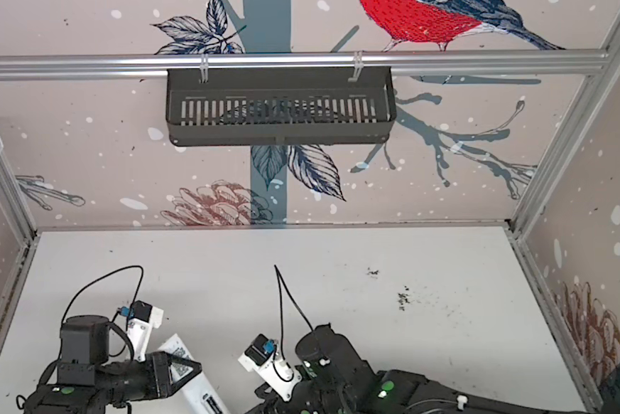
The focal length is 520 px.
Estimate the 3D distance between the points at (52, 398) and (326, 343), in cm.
34.0
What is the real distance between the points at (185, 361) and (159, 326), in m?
0.067
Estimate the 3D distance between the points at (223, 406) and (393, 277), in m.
0.516
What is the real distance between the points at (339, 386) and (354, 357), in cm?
4.1
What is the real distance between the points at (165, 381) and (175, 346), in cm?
7.0
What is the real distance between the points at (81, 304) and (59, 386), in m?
0.106
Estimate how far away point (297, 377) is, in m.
0.757
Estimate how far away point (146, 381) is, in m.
0.751
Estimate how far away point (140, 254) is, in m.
1.197
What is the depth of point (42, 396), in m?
0.628
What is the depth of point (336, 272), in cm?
115.6
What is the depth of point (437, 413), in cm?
56.1
